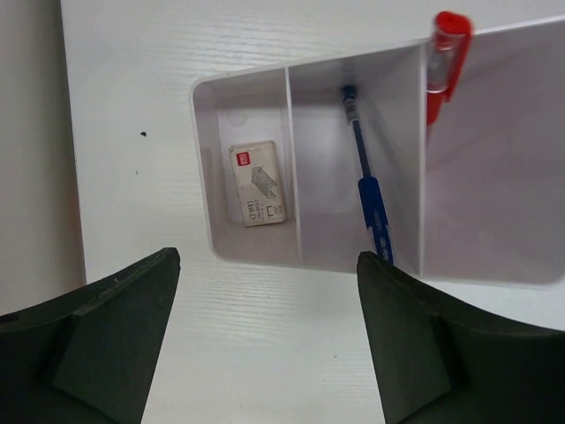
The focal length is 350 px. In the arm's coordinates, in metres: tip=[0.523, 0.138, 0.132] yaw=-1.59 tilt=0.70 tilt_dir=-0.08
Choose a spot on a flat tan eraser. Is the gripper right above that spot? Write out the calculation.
Flat tan eraser: at (258, 185)
Where the gripper would land: (264, 218)
Gap right in the image: about -0.004 m
Gap up in the image: about 0.023 m
Image right, in the arm's axes = (cos(yaw), sin(yaw)) = (cos(-1.59), sin(-1.59)) = (-0.019, -1.000)
Image up, in the arm's axes = (-sin(yaw), cos(yaw)) = (1.000, -0.019)
Move = gap right * image right + gap up * image up = -0.004 * (-0.019, -1.000) + 0.023 * (1.000, -0.019) = (0.023, 0.004) m
Goal = tip + move = (0.523, 0.138) + (0.023, 0.004) = (0.546, 0.142) m
Length of the move = sqrt(0.023^2 + 0.004^2) = 0.023 m
Lined up (within 0.02 m)? 0.023 >= 0.02, so no
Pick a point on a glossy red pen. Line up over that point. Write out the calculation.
Glossy red pen: at (443, 53)
Where the gripper would land: (264, 218)
Gap right in the image: about 0.061 m
Gap up in the image: about 0.078 m
Image right, in the arm's axes = (cos(yaw), sin(yaw)) = (cos(-1.59), sin(-1.59)) = (-0.019, -1.000)
Image up, in the arm's axes = (-sin(yaw), cos(yaw)) = (1.000, -0.019)
Move = gap right * image right + gap up * image up = 0.061 * (-0.019, -1.000) + 0.078 * (1.000, -0.019) = (0.077, -0.062) m
Goal = tip + move = (0.523, 0.138) + (0.077, -0.062) = (0.600, 0.076) m
Length of the move = sqrt(0.077^2 + (-0.062)^2) = 0.099 m
Already lined up (within 0.02 m)? 0.099 >= 0.02, so no
